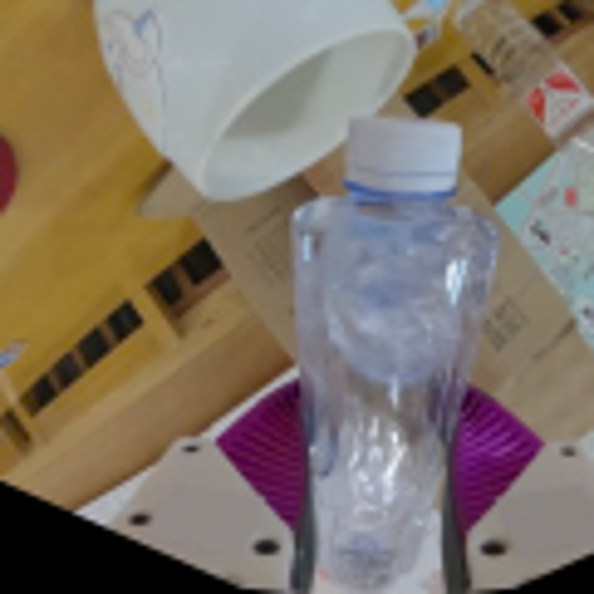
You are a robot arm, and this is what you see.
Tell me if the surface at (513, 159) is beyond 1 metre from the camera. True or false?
false
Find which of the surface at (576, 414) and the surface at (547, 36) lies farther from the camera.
the surface at (547, 36)
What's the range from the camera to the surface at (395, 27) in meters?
0.098 metres
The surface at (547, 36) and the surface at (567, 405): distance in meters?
0.604 metres
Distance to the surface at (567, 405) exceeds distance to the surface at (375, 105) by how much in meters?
0.179 metres
